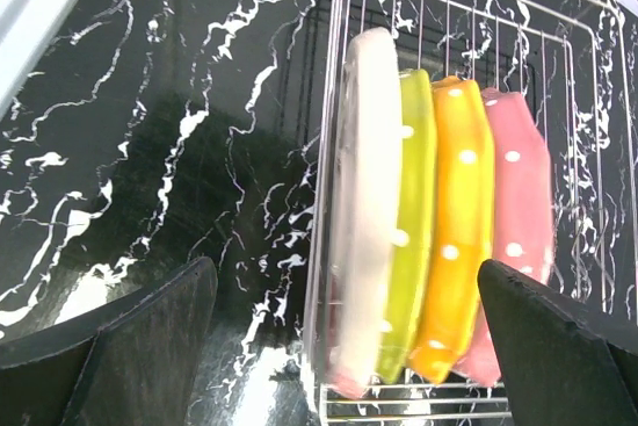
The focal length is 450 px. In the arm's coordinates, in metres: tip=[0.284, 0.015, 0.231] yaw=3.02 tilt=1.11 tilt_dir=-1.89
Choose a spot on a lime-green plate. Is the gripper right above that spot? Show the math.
Lime-green plate: pixel (413, 238)
Going straight down, the gripper lands at: (245, 293)
Gap right in the picture ≈ 0.041 m
Gap up in the picture ≈ 0.019 m
Picture right, in the arm's axes = (cos(yaw), sin(yaw)) = (cos(3.02), sin(3.02)) = (-0.993, 0.121)
Picture up, in the arm's axes = (-sin(yaw), cos(yaw)) = (-0.121, -0.993)
Move = gap right · picture right + gap up · picture up = 0.041 · (-0.993, 0.121) + 0.019 · (-0.121, -0.993) = (-0.043, -0.014) m
Target = tip + move = (0.284, 0.015) + (-0.043, -0.014) = (0.241, 0.001) m
Length of the move = √((-0.043)² + (-0.014)²) = 0.045 m
Lined up (within 0.02 m)? 0.045 ≥ 0.02, so no
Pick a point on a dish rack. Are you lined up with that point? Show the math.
Dish rack: pixel (462, 12)
Going straight down, the gripper lands at: (245, 293)
Gap right in the picture ≈ 0.208 m
Gap up in the picture ≈ 0.301 m
Picture right, in the arm's axes = (cos(yaw), sin(yaw)) = (cos(3.02), sin(3.02)) = (-0.993, 0.121)
Picture up, in the arm's axes = (-sin(yaw), cos(yaw)) = (-0.121, -0.993)
Move = gap right · picture right + gap up · picture up = 0.208 · (-0.993, 0.121) + 0.301 · (-0.121, -0.993) = (-0.243, -0.274) m
Target = tip + move = (0.284, 0.015) + (-0.243, -0.274) = (0.041, -0.259) m
Length of the move = √((-0.243)² + (-0.274)²) = 0.366 m
Lined up (within 0.02 m)? 0.366 ≥ 0.02, so no
